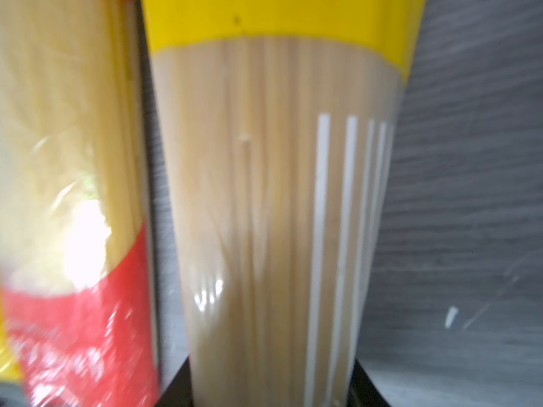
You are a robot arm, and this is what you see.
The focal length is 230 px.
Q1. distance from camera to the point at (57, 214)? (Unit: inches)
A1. 3 in

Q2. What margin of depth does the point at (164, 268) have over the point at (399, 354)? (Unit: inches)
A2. 1 in

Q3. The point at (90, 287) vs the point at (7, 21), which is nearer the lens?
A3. the point at (7, 21)

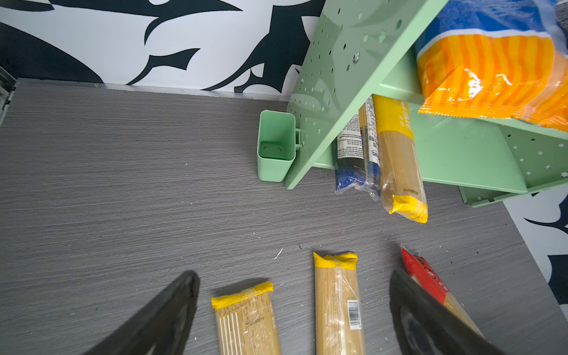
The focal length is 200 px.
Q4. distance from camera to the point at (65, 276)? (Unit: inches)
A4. 11 in

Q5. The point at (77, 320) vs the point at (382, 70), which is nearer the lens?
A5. the point at (382, 70)

